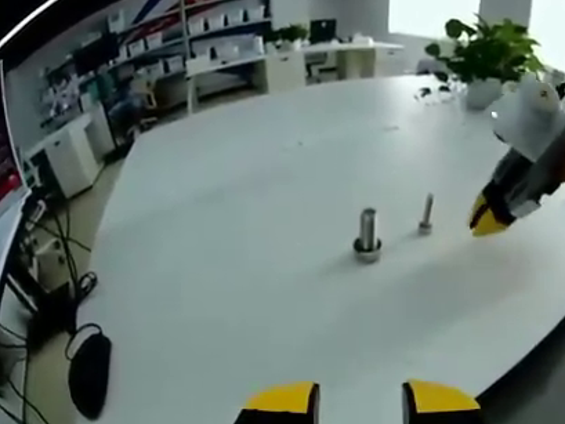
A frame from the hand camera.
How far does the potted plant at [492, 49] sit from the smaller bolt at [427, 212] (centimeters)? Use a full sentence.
Measured in 3D, the distance from the smaller bolt at [427, 212] to the potted plant at [492, 49] is 76.2 centimeters.

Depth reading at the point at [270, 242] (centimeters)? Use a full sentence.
The distance between the lens and the point at [270, 242] is 41.1 centimeters.

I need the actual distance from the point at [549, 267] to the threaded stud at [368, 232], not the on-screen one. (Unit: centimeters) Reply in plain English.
Straight-line distance, the point at [549, 267] to the threaded stud at [368, 232]: 27.1 centimeters.

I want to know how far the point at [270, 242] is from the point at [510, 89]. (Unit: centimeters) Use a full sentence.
The actual distance between the point at [270, 242] and the point at [510, 89] is close to 94.1 centimeters.

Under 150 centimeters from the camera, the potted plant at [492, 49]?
yes

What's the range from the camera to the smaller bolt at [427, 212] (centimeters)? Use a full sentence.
The z-distance from the camera to the smaller bolt at [427, 212] is 36.4 centimeters.

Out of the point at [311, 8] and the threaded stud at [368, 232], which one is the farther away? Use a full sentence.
Between the point at [311, 8] and the threaded stud at [368, 232], the object deeper in the scene is the point at [311, 8].

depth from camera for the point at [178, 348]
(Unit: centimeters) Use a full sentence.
Looking through the camera, the point at [178, 348] is about 29.9 centimeters away.

